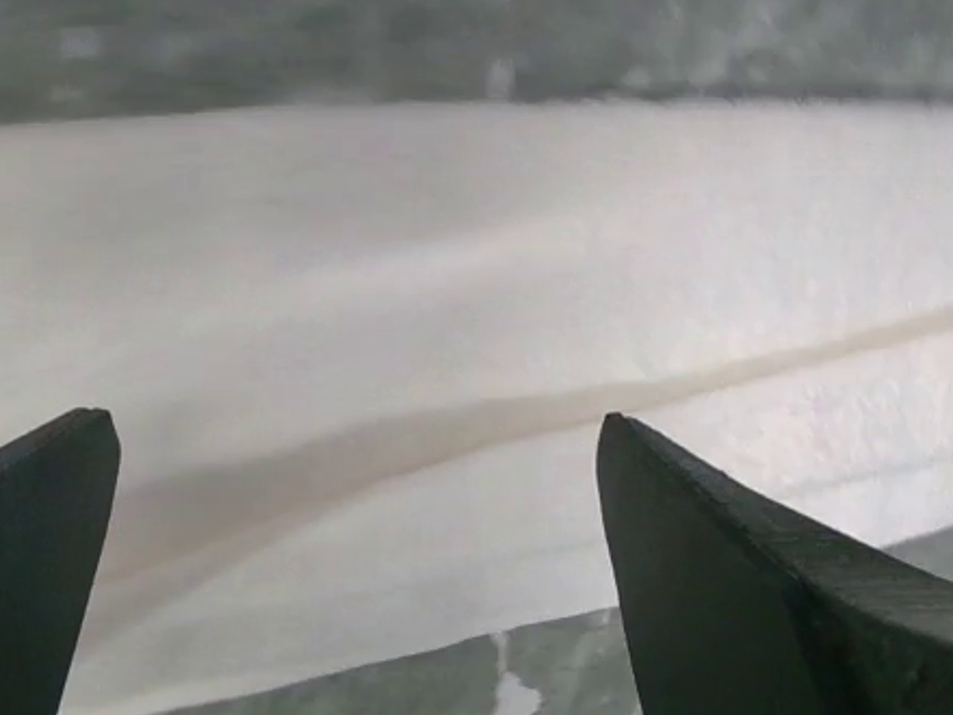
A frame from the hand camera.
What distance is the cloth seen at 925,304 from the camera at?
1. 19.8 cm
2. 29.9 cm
2
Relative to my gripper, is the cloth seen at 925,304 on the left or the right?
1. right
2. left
1
